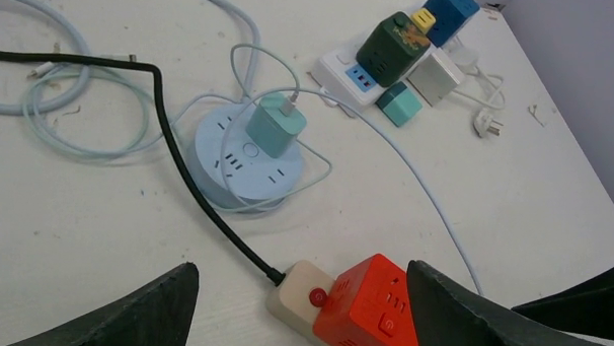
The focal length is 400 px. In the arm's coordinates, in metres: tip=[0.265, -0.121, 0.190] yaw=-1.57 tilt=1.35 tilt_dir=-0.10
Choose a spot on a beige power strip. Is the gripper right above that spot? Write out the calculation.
Beige power strip: at (288, 303)
Going straight down, the gripper lands at: (208, 338)
Gap right in the image ≈ 0.055 m
Gap up in the image ≈ 0.027 m
Image right, in the arm's axes = (cos(yaw), sin(yaw)) = (cos(-1.57), sin(-1.57)) = (0.001, -1.000)
Image up, in the arm's axes = (-sin(yaw), cos(yaw)) = (1.000, 0.001)
Move = gap right × image right + gap up × image up = 0.055 × (0.001, -1.000) + 0.027 × (1.000, 0.001) = (0.027, -0.055) m
Target = tip + move = (0.265, -0.121) + (0.027, -0.055) = (0.292, -0.176) m
Distance to move = √(0.027² + (-0.055)²) = 0.061 m
Lined up (within 0.02 m)? 0.061 ≥ 0.02, so no
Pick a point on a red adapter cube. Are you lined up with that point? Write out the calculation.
Red adapter cube: at (364, 320)
Going straight down, the gripper lands at: (208, 338)
Gap right in the image ≈ 0.086 m
Gap up in the image ≈ 0.005 m
Image right, in the arm's axes = (cos(yaw), sin(yaw)) = (cos(-1.57), sin(-1.57)) = (0.001, -1.000)
Image up, in the arm's axes = (-sin(yaw), cos(yaw)) = (1.000, 0.001)
Move = gap right × image right + gap up × image up = 0.086 × (0.001, -1.000) + 0.005 × (1.000, 0.001) = (0.005, -0.086) m
Target = tip + move = (0.265, -0.121) + (0.005, -0.086) = (0.270, -0.207) m
Distance to move = √(0.005² + (-0.086)²) = 0.086 m
Lined up (within 0.02 m)? 0.086 ≥ 0.02, so no
